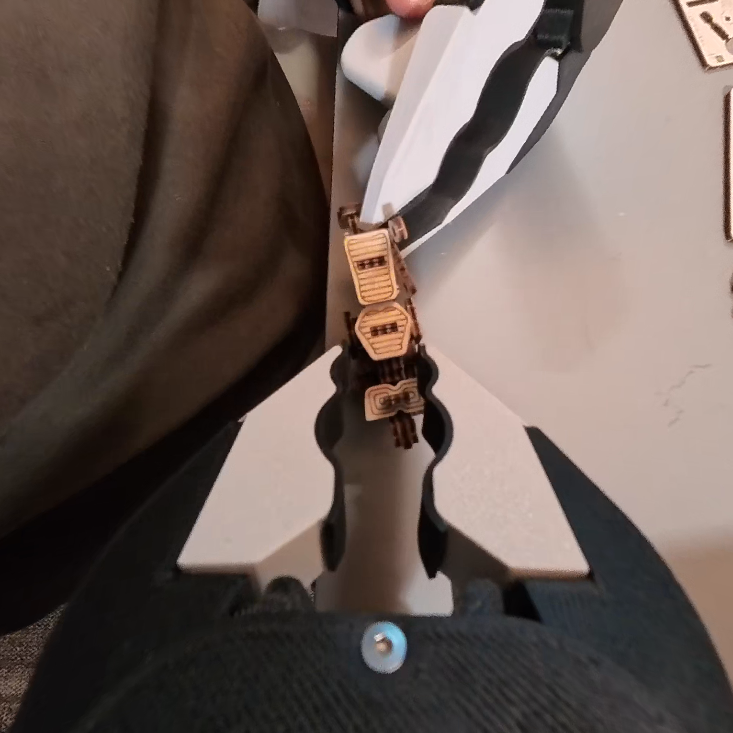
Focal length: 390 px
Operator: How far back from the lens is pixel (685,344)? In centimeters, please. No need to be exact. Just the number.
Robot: 18
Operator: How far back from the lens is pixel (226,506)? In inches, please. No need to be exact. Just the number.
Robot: 3
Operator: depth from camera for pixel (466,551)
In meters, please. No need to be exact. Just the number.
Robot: 0.07
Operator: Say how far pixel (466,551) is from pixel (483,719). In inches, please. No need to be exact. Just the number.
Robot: 1
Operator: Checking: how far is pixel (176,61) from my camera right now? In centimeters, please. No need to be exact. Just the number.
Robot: 15
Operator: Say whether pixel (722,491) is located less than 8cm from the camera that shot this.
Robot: no
